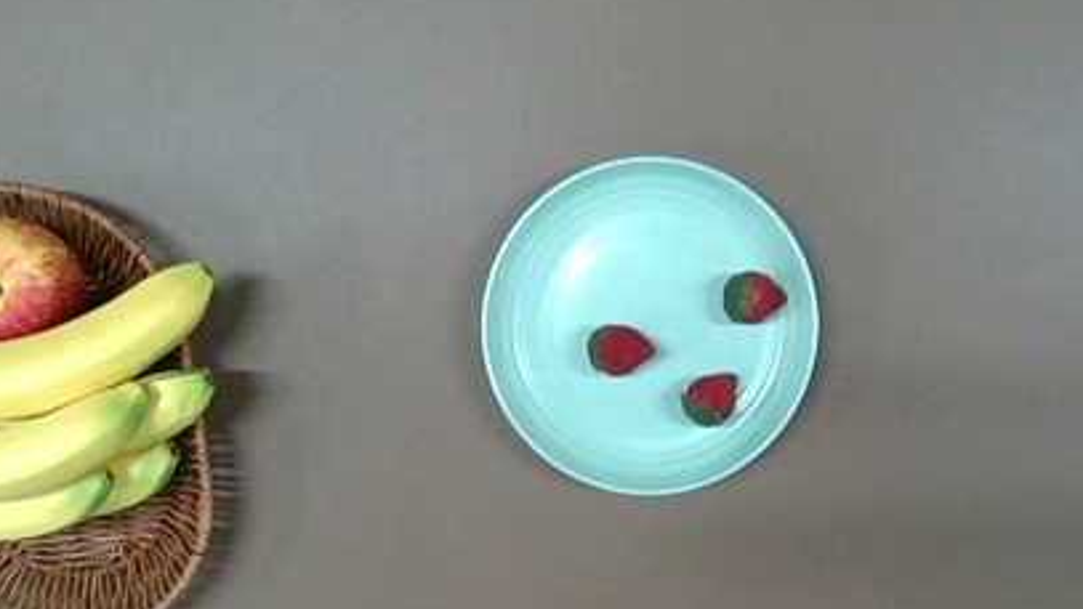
(1) Moving sideways at a steady speed, the red-yellow apple would exit the picture slowest by heading which way, right or left?
Solution: right
(2) If the red-yellow apple is dragged toward the red strawberry near (621, 349), which side of the red-yellow apple trails, right or left?
Solution: left
(3) To move the brown wicker basket near (99, 581) farther from the frame's centre, would a right or left pan of the camera help?
Solution: right
